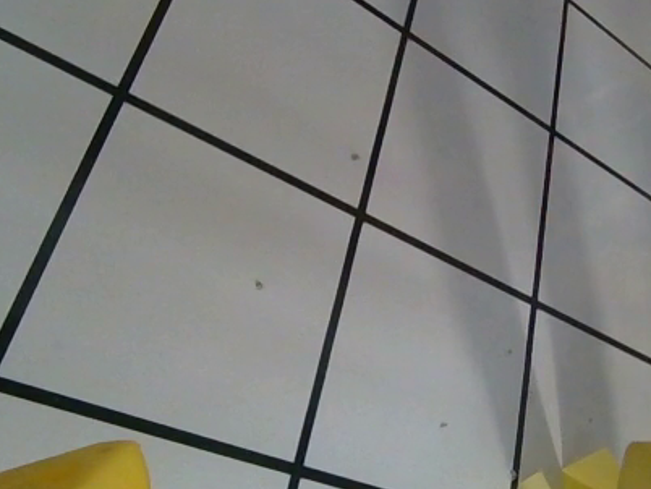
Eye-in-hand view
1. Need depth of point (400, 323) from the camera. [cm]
25.5 cm.
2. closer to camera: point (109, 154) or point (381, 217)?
Point (109, 154).
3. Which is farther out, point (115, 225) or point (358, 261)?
Point (358, 261).
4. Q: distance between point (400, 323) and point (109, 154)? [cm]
12.4 cm.
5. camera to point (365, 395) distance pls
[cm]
23.8 cm.
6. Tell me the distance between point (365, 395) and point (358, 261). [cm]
5.2 cm.
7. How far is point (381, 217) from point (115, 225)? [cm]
10.5 cm.
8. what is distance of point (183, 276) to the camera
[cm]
21.7 cm.
